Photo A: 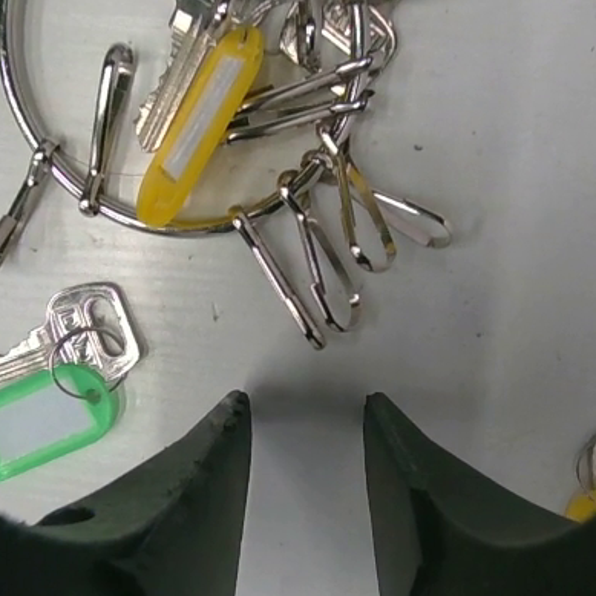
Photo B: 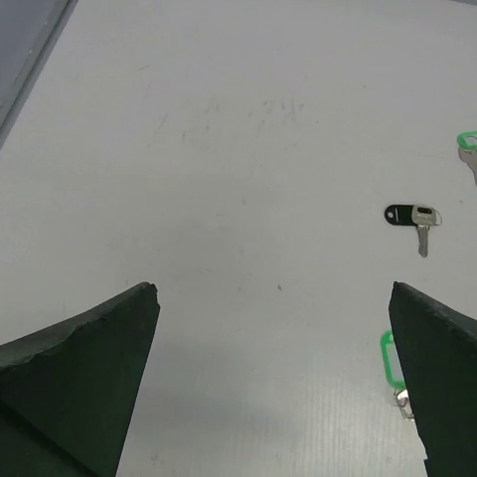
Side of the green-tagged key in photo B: right.
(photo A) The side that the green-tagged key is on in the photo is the left.
